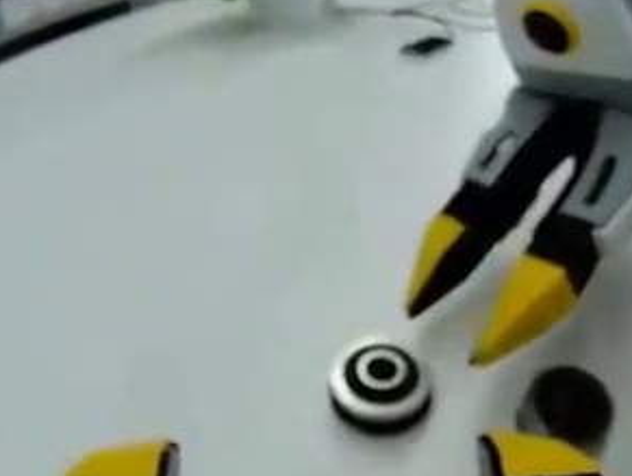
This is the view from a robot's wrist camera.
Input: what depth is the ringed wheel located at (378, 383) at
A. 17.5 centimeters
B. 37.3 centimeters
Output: A
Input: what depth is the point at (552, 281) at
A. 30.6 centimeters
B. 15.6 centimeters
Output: B
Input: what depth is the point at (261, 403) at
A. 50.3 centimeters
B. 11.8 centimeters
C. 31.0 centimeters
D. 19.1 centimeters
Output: D
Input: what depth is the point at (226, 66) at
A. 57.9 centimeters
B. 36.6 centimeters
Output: A
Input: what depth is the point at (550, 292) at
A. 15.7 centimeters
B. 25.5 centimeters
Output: A
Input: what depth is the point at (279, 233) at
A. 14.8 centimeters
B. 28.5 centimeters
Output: B
